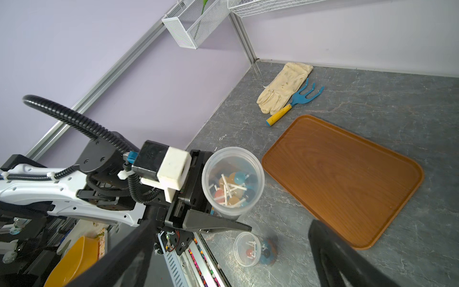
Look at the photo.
If the brown tray at (352, 181) were pushed to the left in the image, would it end up nearer the photo's centre? Answer in JSON.
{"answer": "yes"}

To tow the brown tray at (352, 181) further from the centre of the photo, which side of it should the rope be tied to, left or right? Answer in JSON.
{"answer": "right"}

